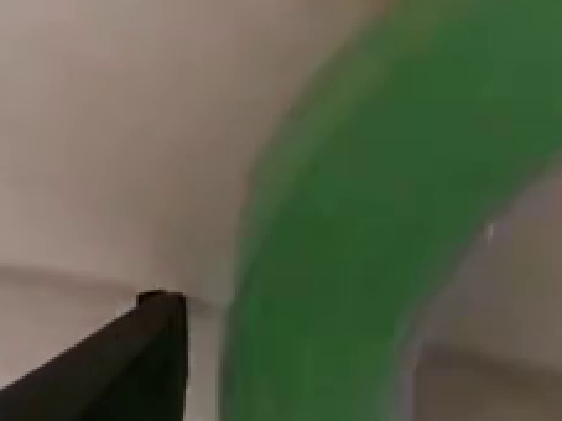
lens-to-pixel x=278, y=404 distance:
97 millimeters.
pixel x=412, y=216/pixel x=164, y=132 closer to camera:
Pixel x=412, y=216.
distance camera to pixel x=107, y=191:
114 millimeters.
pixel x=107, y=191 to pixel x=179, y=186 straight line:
10 millimeters.
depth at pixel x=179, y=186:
113 millimeters.
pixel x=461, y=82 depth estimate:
85 millimeters.
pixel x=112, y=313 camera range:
120 millimeters.
